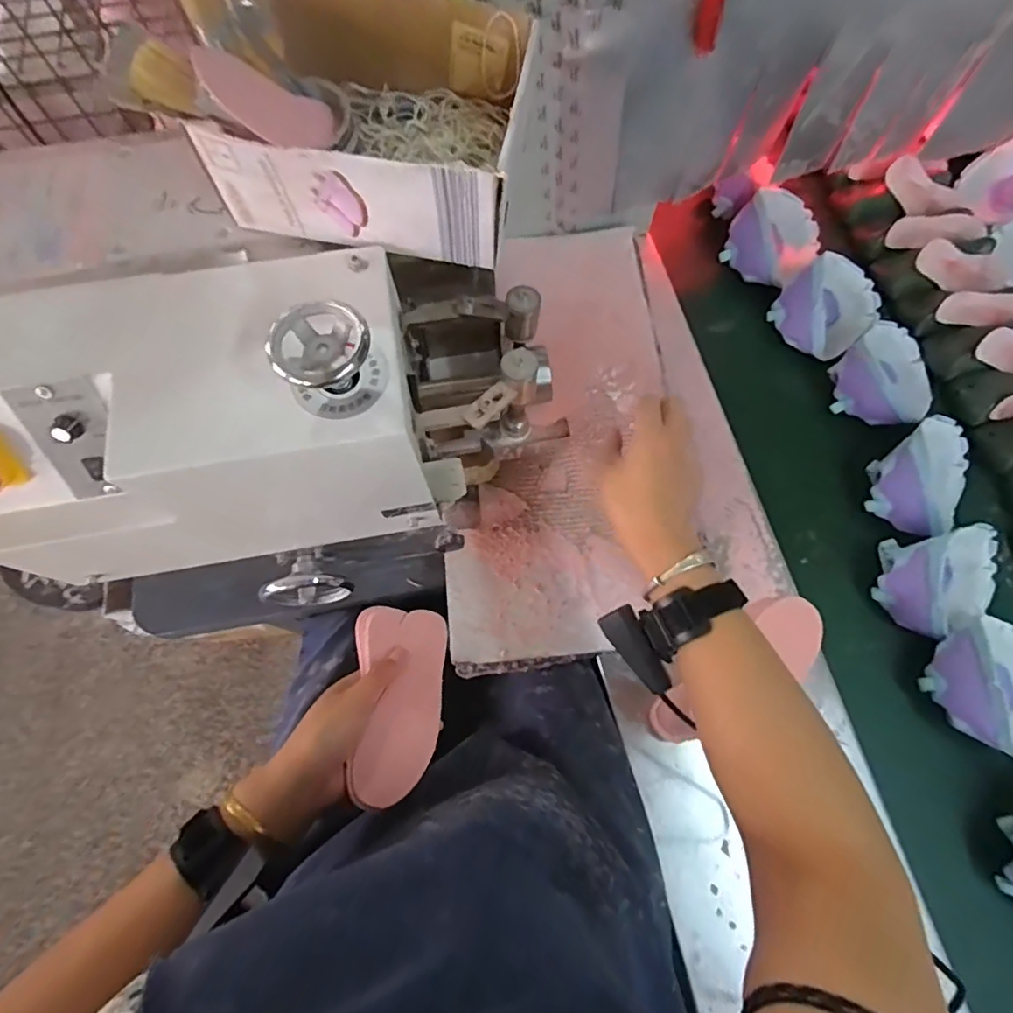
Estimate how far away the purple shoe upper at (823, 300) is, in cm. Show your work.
Opposite edges: (785, 343), (863, 271)
Actual span ≈ 14.4 cm
Apparent span = √((863 - 785)² + (343 - 271)²) = 106 px
Focal length ≈ 550 px
Distance = focal length × actual span / apparent span = 550 × 14.4 / 106 = 74.7 cm
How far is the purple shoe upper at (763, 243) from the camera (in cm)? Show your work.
Opposite edges: (804, 203), (741, 277)
Actual span ≈ 13.8 cm
Apparent span = √((804 - 741)² + (277 - 203)²) = 97 px
Distance = focal length × actual span / apparent span = 550 × 13.8 / 97 = 78.2 cm
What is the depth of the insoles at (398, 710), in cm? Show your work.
Opposite edges: (398, 609), (385, 808)
Actual span ≈ 16.9 cm
Apparent span = √((398 - 385)² + (808 - 609)²) = 199 px
Distance = focal length × actual span / apparent span = 550 × 16.9 / 199 = 46.7 cm
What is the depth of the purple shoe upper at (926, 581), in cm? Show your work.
Opposite edges: (871, 588), (995, 587)
Actual span ≈ 14.0 cm
Apparent span = √((995 - 871)² + (588 - 587)²) = 124 px
Distance = focal length × actual span / apparent span = 550 × 14.0 / 124 = 62.1 cm
